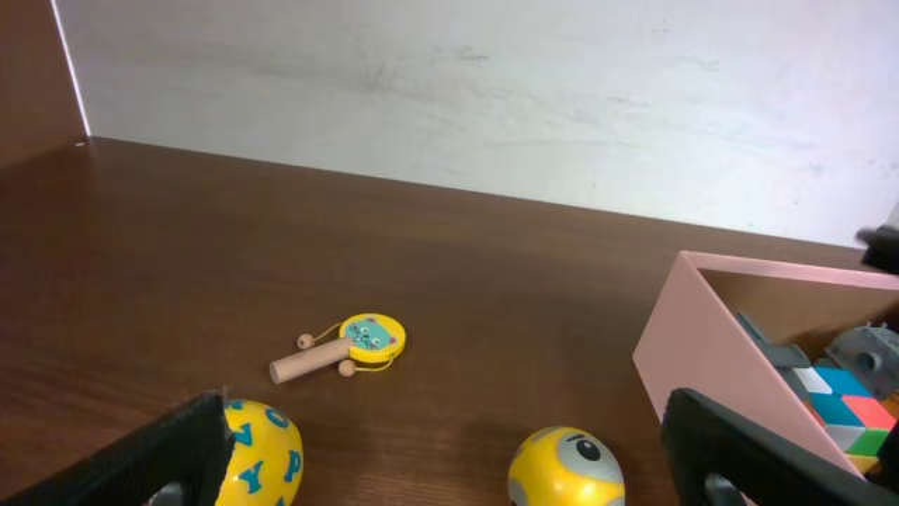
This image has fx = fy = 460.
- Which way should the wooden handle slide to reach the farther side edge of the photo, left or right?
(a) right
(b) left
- a
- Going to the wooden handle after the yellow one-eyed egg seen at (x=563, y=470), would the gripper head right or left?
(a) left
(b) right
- a
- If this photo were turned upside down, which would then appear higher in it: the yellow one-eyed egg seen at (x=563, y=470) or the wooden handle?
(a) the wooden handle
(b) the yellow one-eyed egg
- b
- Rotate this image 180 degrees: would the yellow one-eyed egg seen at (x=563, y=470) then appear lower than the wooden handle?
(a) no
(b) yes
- a
